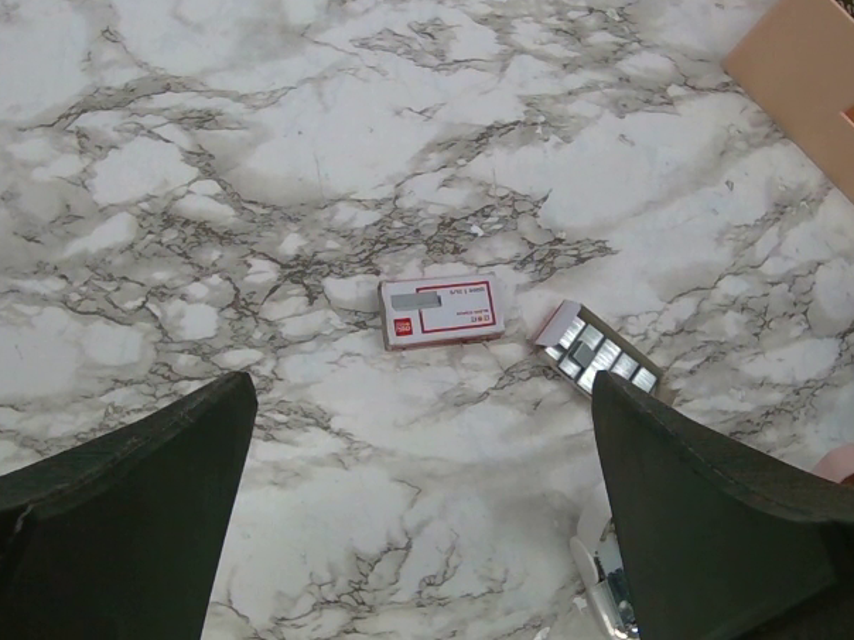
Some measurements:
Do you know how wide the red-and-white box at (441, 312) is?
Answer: 4 centimetres
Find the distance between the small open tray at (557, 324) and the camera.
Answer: 37 centimetres
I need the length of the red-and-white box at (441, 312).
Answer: 7 centimetres
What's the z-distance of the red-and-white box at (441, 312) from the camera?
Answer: 35 centimetres
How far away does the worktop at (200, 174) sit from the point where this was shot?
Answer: 36 centimetres
